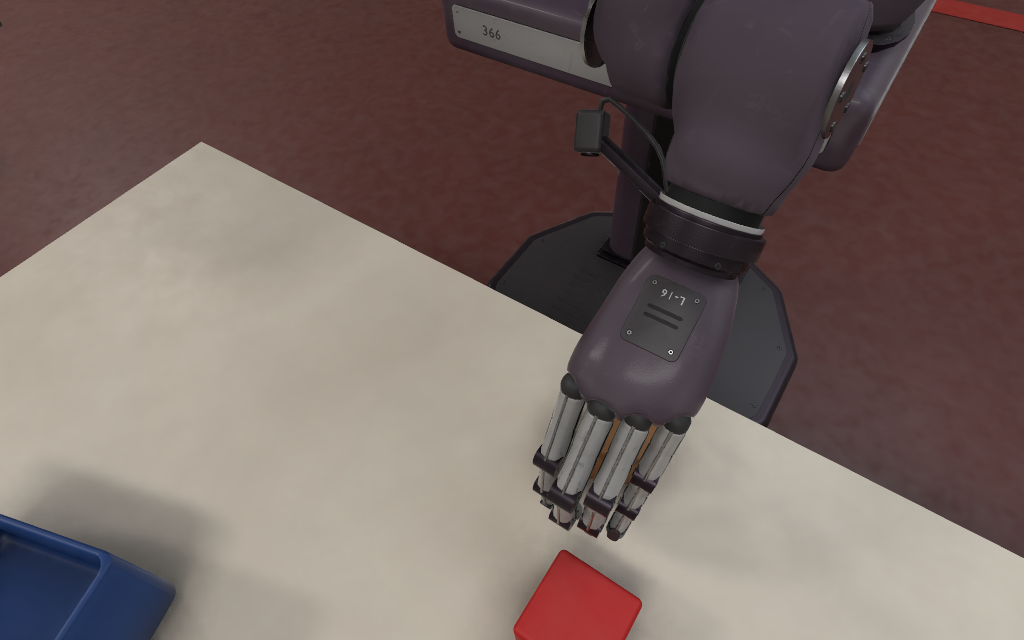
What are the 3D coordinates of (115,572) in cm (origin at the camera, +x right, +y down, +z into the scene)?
(-24.1, 15.3, 36.5)

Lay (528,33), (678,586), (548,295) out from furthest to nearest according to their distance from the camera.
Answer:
1. (548,295)
2. (528,33)
3. (678,586)

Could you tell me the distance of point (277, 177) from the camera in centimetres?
185.4

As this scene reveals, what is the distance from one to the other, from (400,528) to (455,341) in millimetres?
171

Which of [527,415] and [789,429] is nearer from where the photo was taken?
[527,415]

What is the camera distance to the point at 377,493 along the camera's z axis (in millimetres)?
465

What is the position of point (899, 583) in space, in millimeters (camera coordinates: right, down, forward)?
(265, 180, 410)

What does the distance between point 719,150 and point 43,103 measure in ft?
8.785

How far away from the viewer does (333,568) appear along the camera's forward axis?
434 millimetres

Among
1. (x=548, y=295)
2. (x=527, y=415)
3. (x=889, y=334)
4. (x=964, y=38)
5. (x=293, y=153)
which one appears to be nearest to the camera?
(x=527, y=415)

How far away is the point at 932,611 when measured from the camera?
0.399 metres

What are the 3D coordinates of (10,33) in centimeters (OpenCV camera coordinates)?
(-207.0, -118.2, 247.8)

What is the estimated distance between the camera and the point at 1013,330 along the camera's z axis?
4.602ft

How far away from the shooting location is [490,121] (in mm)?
1971

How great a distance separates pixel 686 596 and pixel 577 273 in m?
0.871

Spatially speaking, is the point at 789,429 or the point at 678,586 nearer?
the point at 678,586

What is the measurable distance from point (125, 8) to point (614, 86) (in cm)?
304.9

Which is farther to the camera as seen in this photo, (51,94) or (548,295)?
(51,94)

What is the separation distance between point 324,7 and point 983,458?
266.1 centimetres

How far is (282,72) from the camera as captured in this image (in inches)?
86.83

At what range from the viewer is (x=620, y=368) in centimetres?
32.6

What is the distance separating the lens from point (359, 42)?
2305 mm

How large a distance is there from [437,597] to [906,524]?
34.0 cm
